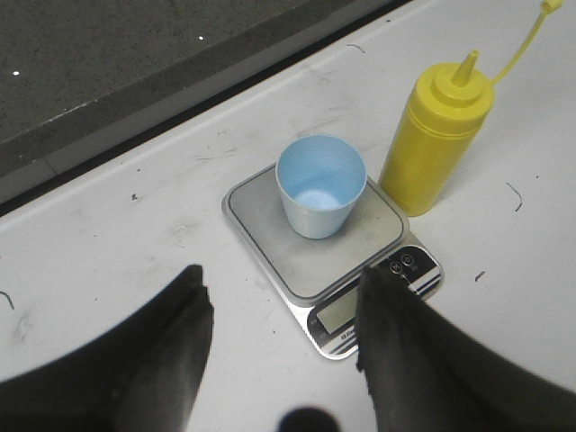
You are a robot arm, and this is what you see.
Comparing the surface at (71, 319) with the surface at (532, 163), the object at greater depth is the surface at (532, 163).
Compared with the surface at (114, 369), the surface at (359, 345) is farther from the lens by 4.9 centimeters.
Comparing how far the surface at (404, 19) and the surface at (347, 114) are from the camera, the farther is the surface at (404, 19).
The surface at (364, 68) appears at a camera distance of 58.9 centimeters.
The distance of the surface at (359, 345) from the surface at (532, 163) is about 47.9 centimeters.
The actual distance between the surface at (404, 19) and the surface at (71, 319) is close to 56.7 centimeters.
